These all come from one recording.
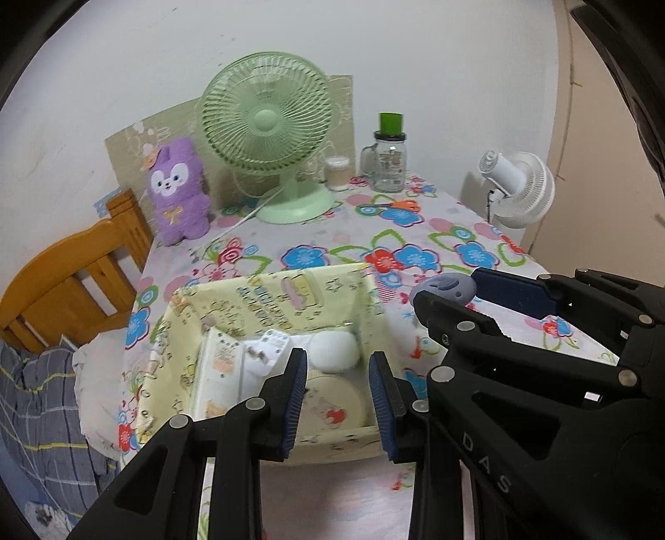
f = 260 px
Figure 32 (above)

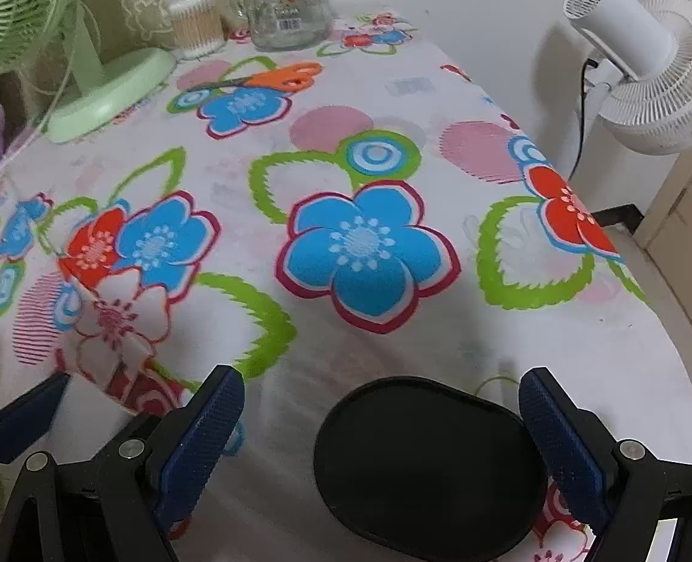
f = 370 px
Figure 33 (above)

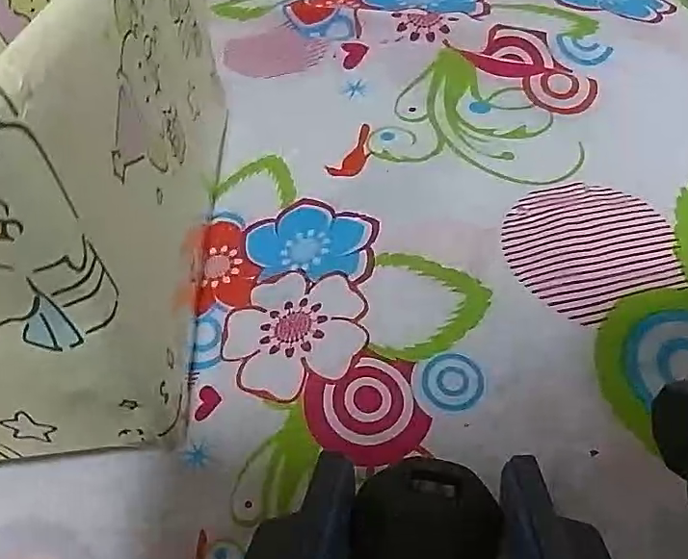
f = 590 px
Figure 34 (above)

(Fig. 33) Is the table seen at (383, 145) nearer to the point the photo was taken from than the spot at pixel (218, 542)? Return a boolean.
false
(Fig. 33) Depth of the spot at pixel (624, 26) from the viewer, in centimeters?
That's 28.3 centimeters.
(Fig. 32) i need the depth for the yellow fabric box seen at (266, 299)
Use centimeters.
24.0 centimeters or so.
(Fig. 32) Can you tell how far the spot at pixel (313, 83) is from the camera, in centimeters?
About 28.2 centimeters.
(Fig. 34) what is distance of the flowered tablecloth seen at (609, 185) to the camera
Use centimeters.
18.4 centimeters.
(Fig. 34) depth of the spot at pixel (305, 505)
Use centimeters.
Close to 9.9 centimeters.
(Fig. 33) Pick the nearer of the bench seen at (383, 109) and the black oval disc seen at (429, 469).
That's the black oval disc.
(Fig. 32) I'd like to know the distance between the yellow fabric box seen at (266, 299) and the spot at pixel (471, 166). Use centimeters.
That's roughly 87.9 centimeters.
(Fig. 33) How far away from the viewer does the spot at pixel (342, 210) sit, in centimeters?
I'd estimate 18.2 centimeters.
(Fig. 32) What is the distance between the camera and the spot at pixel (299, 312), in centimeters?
I'd estimate 25.4 centimeters.
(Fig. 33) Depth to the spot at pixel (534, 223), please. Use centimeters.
It's about 16.6 centimeters away.
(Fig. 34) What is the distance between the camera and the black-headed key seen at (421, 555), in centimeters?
I'd estimate 10.5 centimeters.
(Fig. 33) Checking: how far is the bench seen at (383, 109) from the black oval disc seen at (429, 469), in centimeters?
It's about 21.6 centimeters.
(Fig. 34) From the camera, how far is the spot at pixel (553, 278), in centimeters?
15.8 centimeters, roughly.
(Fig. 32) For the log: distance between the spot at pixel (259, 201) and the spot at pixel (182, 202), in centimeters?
Just about 17.0 centimeters.
